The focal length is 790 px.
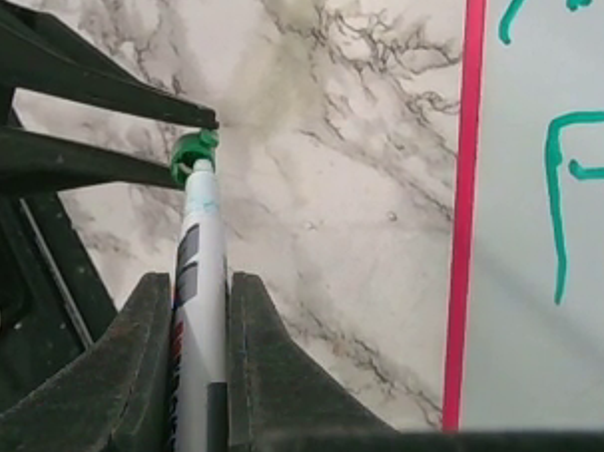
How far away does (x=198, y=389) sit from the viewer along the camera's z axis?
0.358 ft

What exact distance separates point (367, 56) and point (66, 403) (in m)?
0.349

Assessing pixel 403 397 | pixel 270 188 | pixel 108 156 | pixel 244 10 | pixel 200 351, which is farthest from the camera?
pixel 244 10

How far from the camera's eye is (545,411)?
0.266m

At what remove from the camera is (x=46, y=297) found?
452 mm

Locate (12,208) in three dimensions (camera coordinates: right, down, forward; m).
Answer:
(-0.184, -0.011, 0.484)

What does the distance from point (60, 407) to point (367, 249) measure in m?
0.301

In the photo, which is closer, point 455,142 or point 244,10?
point 455,142

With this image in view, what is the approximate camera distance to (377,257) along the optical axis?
0.378m

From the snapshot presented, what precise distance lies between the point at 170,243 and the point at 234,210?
0.042m

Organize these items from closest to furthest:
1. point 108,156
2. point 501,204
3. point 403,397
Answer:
point 108,156, point 501,204, point 403,397

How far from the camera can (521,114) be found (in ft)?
0.803

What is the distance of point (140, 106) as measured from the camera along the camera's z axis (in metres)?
0.207

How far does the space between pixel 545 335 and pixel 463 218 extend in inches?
1.79

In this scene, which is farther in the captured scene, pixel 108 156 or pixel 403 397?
pixel 403 397

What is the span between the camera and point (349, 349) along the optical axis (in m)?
0.371

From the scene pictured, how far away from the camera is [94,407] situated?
0.087m

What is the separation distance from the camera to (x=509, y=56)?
24.2 centimetres

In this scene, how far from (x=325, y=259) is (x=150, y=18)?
209 mm

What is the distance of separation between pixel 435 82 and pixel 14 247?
0.882 feet

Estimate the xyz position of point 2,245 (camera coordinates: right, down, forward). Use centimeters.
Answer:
(-18.6, 1.3, 47.5)

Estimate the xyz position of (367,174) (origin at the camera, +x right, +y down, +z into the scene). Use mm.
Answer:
(32, -26, 394)

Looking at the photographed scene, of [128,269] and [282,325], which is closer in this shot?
[282,325]
